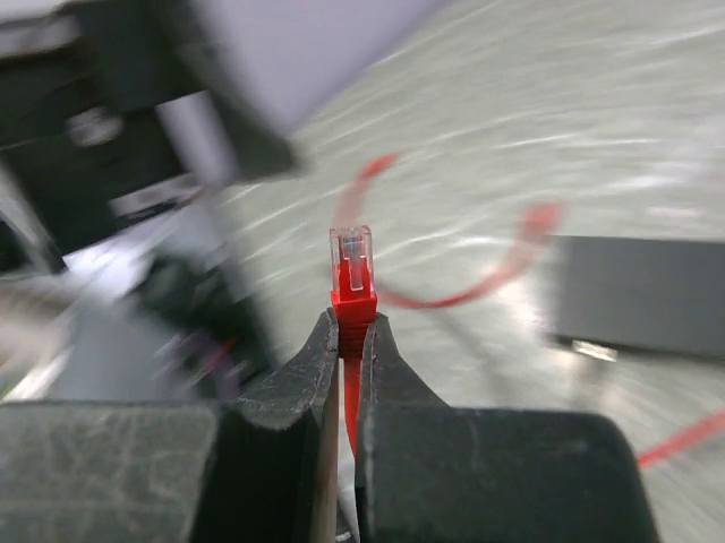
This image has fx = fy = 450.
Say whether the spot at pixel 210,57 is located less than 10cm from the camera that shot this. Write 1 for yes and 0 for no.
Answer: 0
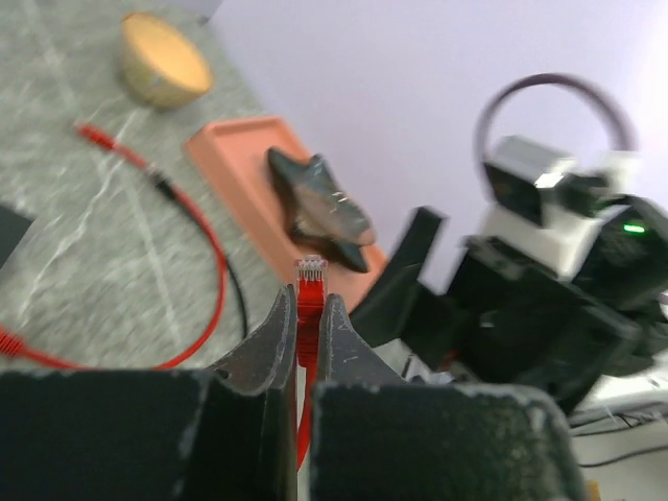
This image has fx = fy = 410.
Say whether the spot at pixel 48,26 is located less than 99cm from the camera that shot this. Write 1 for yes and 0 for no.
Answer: 1
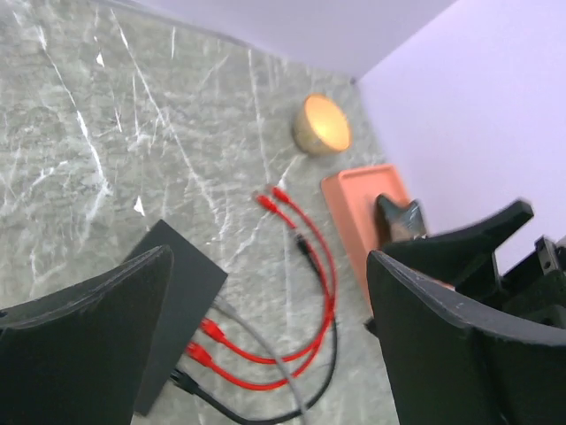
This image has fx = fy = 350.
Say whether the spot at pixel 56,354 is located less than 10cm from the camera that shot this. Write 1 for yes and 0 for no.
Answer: 1
